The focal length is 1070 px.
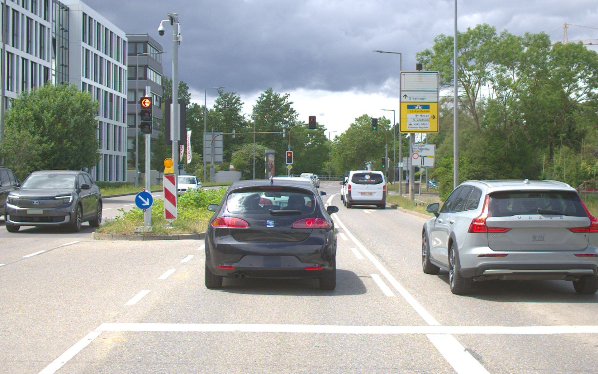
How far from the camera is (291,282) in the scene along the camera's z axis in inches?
528

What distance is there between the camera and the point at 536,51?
74.5 m

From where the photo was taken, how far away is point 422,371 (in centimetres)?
849

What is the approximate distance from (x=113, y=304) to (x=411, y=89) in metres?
49.7

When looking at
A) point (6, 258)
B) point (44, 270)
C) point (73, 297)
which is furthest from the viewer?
point (6, 258)

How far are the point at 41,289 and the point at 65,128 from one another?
40.3 m

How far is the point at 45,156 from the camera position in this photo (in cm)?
5234

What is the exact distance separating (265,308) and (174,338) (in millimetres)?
2296

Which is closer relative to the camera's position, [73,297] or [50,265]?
[73,297]

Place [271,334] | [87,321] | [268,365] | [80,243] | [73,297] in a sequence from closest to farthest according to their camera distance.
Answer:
[268,365]
[271,334]
[87,321]
[73,297]
[80,243]

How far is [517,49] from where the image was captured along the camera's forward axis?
76504mm

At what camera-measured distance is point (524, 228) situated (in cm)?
1268

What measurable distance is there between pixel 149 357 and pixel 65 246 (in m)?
13.3

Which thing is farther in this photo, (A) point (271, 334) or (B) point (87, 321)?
(B) point (87, 321)

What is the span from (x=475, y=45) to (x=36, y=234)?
56.3 metres

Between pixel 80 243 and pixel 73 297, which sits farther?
pixel 80 243

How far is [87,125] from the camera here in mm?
53956

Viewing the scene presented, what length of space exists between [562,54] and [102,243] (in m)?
58.7

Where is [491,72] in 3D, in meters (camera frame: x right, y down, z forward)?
(13.65, -7.71, 74.77)

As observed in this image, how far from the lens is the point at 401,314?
1191cm

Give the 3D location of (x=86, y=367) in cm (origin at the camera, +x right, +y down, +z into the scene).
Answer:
(-166, 145, 845)

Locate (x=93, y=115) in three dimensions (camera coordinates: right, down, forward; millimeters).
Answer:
(-10345, -3420, 54308)

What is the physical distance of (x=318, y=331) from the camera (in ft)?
34.3
